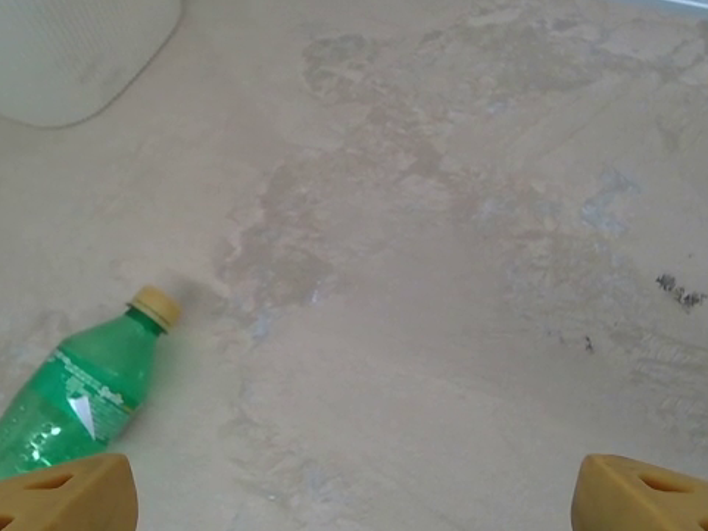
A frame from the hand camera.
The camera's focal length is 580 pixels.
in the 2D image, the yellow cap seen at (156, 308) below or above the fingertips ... above
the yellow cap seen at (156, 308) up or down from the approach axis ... down
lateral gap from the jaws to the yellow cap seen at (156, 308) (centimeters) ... 12.5 to the left
